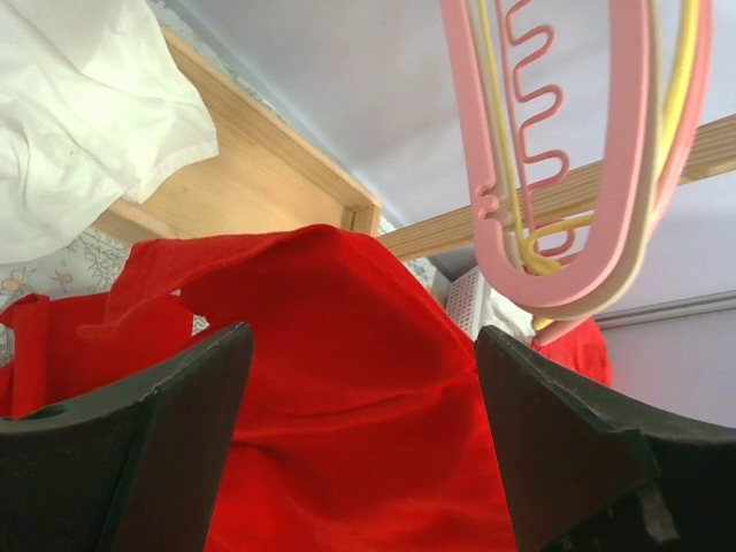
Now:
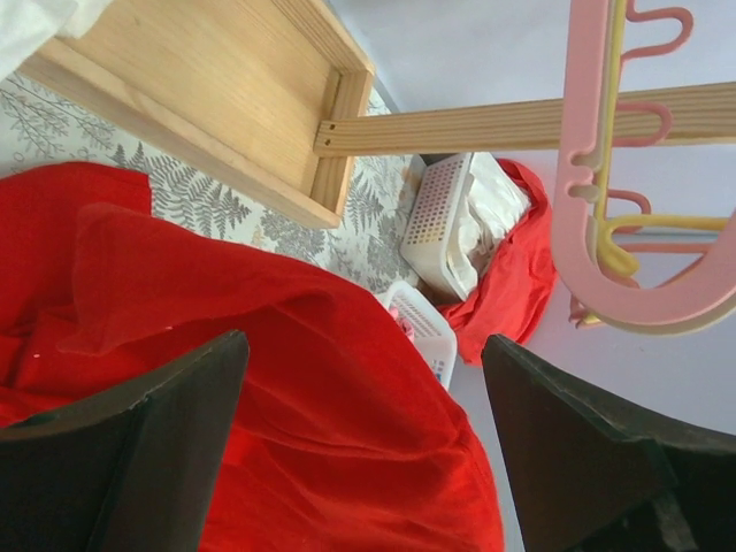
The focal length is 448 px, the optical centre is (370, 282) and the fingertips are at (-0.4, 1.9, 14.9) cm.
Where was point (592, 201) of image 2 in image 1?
[505, 222]
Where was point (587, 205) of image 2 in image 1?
[498, 223]
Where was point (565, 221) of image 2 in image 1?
[484, 238]
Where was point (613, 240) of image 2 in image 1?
[538, 253]
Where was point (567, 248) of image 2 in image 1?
[491, 260]
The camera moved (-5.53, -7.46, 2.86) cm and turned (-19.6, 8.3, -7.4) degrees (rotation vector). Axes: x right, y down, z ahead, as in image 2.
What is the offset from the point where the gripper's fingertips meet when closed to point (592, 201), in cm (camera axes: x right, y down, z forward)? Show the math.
Match in image 1: (505, 222)
Lens distortion: small
Corrected for the turn = (505, 222) rotated by (19.6, -8.3, 7.4) degrees = (464, 73)
Disparity in x = 464 - 592 = -128 px
Pixels from centre = 464 - 370 = 94 px
Depth = (focal length × move right - pixels from centre × move ahead) / disparity = (448 × (-5.53) - 94 × 2.86) / (-128) = (-2477.44 - 268.84) / (-128) = -2746.28 / (-128) = 21.5 cm
Right of the camera = (x - centre x) × depth / focal length = (592 - 370) × 21.5 / 448 = 10.7 cm
Down from the camera = (y - centre y) × depth / focal length = (201 - 282) × 21.5 / 448 = -3.9 cm
Offset = (right, down, depth) - fingertips = (10.7, -3.9, 21.5) - (-0.4, 1.9, 14.9) = (11.1, -5.8, 6.6) cm
Is that point where the fingertips would close? no
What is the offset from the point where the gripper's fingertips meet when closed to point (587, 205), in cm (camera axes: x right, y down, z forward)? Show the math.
Match in image 1: (498, 223)
Lens distortion: small
Corrected for the turn = (498, 223) rotated by (19.6, -8.3, 7.4) degrees = (457, 73)
Disparity in y = 73 - 205 = -132 px
Pixels from centre = 73 - 282 = -209 px
Depth = (focal length × move down - pixels from centre × move ahead) / disparity = (448 × (-7.46) - (-209) × 2.86) / (-132) = (-3342.08 - (-597.74)) / (-132) = -2744.34 / (-132) = 20.8 cm
Right of the camera = (x - centre x) × depth / focal length = (587 - 370) × 20.8 / 448 = 10.1 cm
Down from the camera = (y - centre y) × depth / focal length = (205 - 282) × 20.8 / 448 = -3.6 cm
Offset = (right, down, depth) - fingertips = (10.1, -3.6, 20.8) - (-0.4, 1.9, 14.9) = (10.5, -5.5, 5.9) cm
Is that point where the fingertips would close? no
